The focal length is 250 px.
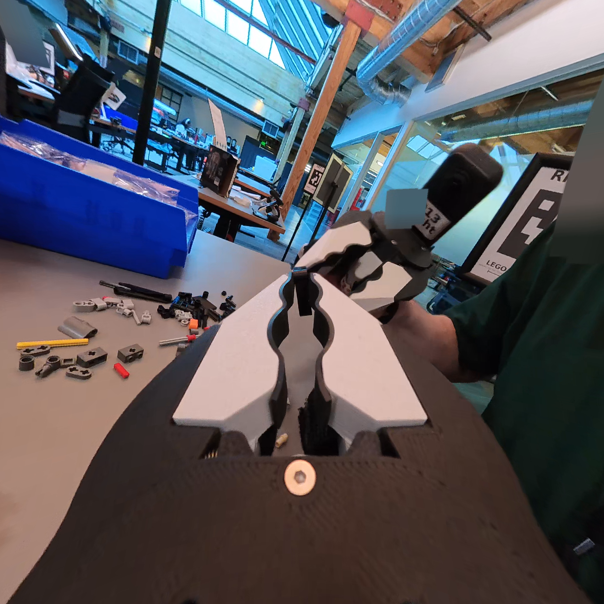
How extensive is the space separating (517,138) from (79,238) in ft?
15.882

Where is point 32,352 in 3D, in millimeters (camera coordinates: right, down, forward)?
(-194, 36, 182)

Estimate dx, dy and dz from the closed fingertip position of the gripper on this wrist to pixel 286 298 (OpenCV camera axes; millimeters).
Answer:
(-7, 14, -35)

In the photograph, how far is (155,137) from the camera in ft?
15.580

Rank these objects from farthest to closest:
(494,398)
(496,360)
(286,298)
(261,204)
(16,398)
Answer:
(261,204)
(496,360)
(494,398)
(16,398)
(286,298)

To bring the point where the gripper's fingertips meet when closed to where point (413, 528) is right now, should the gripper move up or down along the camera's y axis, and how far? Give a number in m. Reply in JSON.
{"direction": "down", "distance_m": 0.054}

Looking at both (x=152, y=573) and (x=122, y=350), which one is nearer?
(x=152, y=573)

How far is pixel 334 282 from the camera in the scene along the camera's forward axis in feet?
0.823

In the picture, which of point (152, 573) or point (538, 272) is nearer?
point (152, 573)

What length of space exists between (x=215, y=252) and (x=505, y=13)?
158.69 inches

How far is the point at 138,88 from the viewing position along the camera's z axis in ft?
14.869

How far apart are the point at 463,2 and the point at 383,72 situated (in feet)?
5.585

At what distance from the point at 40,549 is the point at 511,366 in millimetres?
420

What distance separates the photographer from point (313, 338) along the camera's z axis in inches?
15.04

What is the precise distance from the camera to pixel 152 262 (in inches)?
13.06

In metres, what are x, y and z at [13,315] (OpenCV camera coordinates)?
(-0.235, 0.011, 0.206)

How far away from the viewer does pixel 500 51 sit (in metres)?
2.479

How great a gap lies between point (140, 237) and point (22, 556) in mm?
287

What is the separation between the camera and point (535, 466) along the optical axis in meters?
0.242

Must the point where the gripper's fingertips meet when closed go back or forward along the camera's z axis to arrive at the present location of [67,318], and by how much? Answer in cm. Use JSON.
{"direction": "forward", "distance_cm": 6.5}

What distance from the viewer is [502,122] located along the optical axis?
3.022 m

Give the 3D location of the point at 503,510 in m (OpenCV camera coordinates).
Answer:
(0.038, 0.040, 0.048)

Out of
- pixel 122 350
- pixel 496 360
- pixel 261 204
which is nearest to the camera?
pixel 122 350

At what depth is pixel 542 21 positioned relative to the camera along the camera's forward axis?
2.129 m

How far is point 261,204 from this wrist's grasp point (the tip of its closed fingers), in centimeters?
226.1

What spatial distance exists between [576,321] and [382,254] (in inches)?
8.60

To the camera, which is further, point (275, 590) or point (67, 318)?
point (67, 318)
